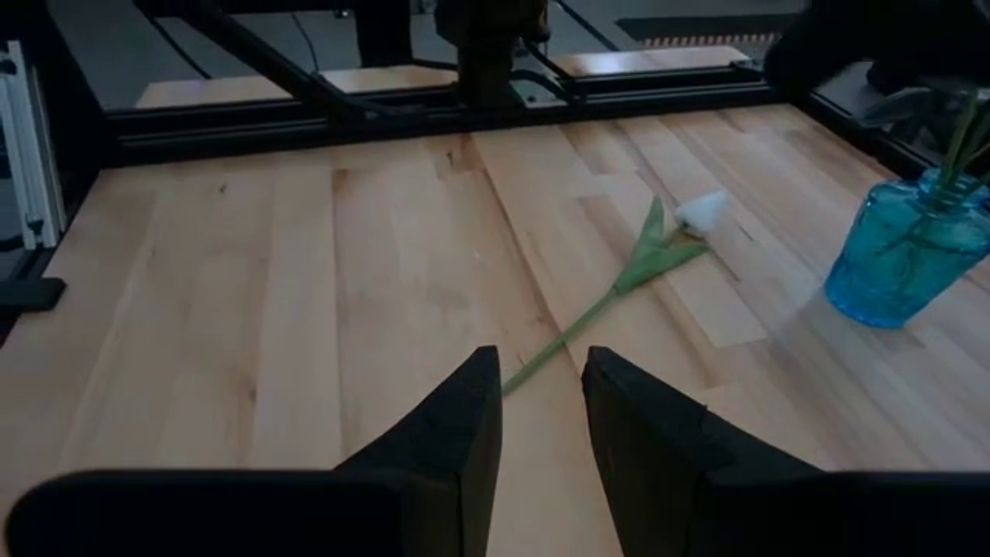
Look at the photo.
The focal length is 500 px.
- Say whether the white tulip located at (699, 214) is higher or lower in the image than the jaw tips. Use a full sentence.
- In the image, the white tulip located at (699, 214) appears higher than the jaw tips.
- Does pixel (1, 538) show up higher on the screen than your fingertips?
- No.
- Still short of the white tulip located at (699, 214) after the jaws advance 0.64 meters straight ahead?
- No
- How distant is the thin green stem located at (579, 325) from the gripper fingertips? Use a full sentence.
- The gap from the gripper tips to the thin green stem located at (579, 325) is around 0.220 meters.
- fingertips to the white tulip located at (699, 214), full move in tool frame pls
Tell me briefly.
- Move 0.143 meters right, 0.032 meters down and 0.282 meters forward.
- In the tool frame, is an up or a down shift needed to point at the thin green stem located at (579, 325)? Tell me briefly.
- Shift down.
